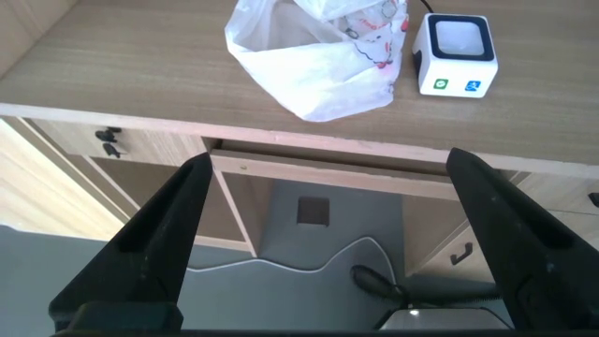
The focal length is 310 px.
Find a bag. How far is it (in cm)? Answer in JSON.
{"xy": [314, 48], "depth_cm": 37.0}
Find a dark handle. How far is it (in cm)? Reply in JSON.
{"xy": [456, 260], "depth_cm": 77.6}
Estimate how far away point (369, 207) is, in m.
1.147
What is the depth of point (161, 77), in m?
0.479
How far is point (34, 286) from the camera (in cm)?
99.9
